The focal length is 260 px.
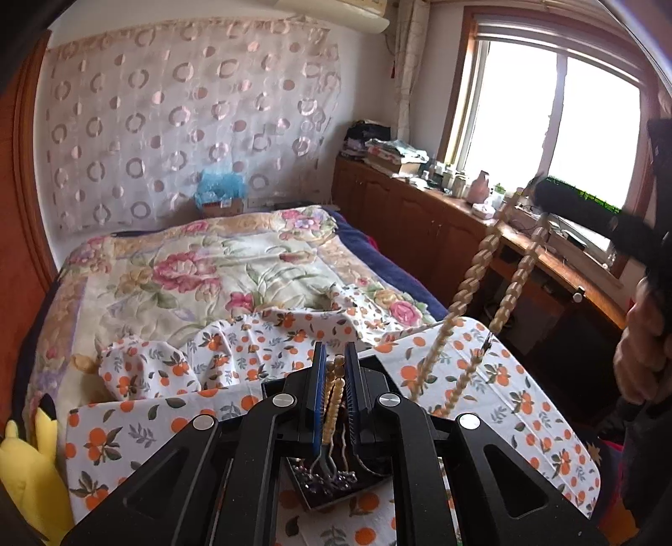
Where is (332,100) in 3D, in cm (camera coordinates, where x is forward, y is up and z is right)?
(167.0, 147.0, -2.1)

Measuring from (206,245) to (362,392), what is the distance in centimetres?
111.2

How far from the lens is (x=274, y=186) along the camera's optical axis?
1882 millimetres

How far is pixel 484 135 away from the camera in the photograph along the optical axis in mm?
1426

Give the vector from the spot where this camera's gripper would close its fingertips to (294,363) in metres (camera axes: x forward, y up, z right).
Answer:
(0.478, -0.155, -0.100)

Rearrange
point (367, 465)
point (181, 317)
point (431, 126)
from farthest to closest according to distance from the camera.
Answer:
point (431, 126) > point (181, 317) > point (367, 465)

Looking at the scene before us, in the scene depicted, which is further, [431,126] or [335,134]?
[335,134]

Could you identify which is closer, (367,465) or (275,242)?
(367,465)

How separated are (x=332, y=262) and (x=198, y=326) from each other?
0.596 m

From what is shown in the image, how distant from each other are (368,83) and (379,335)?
2.106 metres

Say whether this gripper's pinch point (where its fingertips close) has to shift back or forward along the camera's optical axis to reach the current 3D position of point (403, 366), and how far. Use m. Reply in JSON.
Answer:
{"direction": "forward", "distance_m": 0.205}

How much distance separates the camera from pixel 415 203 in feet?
4.931

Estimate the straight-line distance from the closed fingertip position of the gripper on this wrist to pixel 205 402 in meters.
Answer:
0.205

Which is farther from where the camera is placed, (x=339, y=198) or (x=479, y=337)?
(x=339, y=198)

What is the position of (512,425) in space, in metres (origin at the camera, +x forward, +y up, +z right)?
(0.266, -0.201, 0.255)

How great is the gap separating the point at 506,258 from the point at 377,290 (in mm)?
764

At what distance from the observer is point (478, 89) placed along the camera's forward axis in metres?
1.281

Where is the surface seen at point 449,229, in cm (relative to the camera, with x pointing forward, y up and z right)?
(134.2, 31.7, 64.3)

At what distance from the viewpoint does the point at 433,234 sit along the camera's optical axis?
143.9cm

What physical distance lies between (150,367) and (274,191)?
5.719ft

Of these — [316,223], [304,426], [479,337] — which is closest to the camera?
[304,426]

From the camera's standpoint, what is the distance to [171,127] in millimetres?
1215

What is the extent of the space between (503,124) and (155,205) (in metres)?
2.531

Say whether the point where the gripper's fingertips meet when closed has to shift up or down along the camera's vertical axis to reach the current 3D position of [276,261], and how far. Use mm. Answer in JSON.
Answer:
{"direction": "up", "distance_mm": 129}

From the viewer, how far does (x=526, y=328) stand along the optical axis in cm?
127.3

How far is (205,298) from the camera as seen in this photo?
0.761 m

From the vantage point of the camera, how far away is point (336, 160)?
6.671 feet
